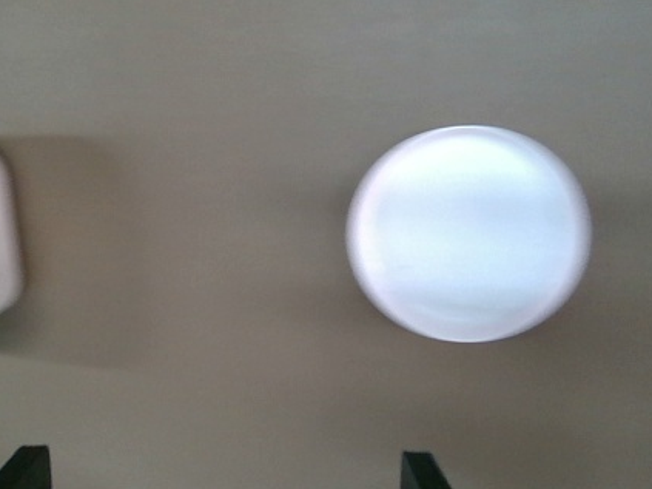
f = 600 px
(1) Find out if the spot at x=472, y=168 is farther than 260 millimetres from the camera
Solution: yes
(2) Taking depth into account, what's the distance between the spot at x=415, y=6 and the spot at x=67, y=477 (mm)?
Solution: 658 millimetres
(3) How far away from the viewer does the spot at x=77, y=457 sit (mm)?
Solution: 695 millimetres
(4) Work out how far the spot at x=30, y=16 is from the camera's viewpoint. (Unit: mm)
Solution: 581 millimetres
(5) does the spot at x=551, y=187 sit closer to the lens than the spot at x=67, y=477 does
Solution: yes
